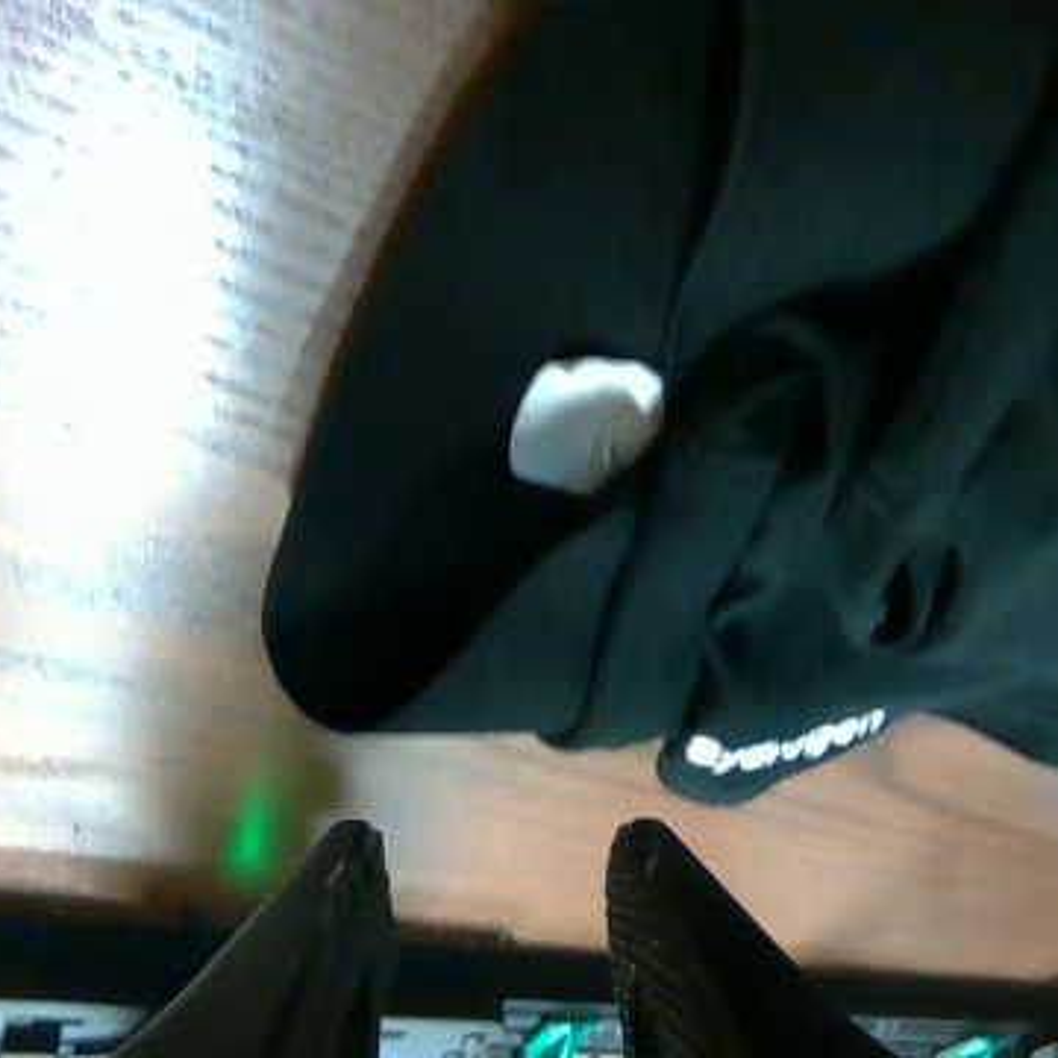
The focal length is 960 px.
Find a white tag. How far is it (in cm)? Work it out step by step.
Position in the image: (583, 436)
Edges: (518, 409), (654, 437)
Span in pixels = sqrt((654 - 518)**2 + (437 - 409)**2) = 139 px
Real span ~ 2.5 cm
Depth = focal length * real span / span in pixels = 960 * 2.5 / 139 = 17.3 cm
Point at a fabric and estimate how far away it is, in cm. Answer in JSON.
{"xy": [1006, 268], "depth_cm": 15.8}
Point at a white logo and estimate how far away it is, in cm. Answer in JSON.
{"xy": [797, 747], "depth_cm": 21.6}
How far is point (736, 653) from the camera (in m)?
0.193
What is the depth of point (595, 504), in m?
0.184
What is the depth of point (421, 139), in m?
0.146
